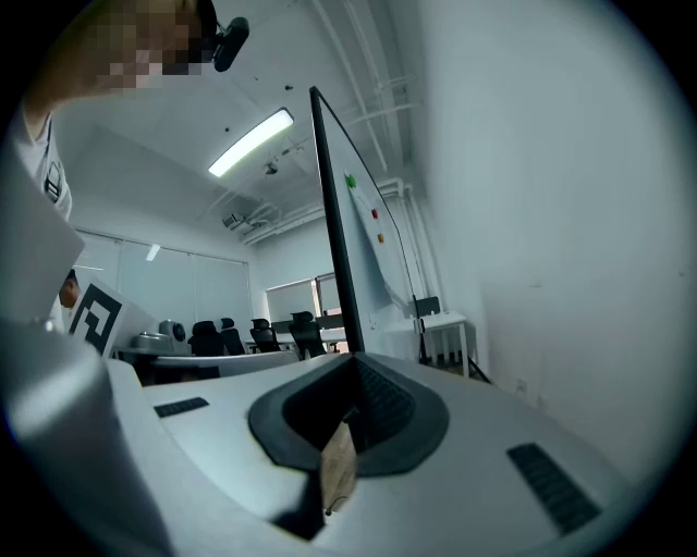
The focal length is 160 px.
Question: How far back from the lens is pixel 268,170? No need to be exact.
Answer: Around 161 centimeters

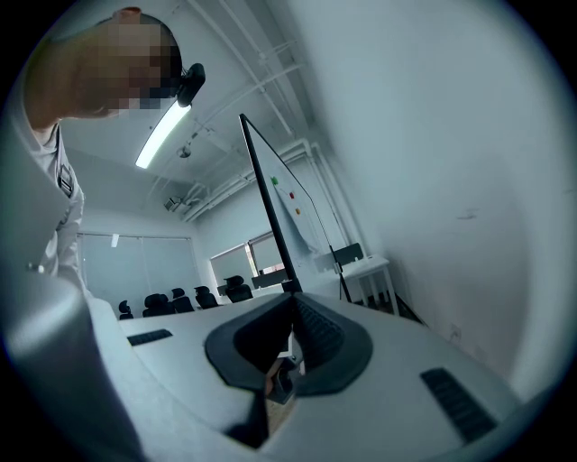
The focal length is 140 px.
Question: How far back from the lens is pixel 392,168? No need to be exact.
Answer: Around 76 centimeters

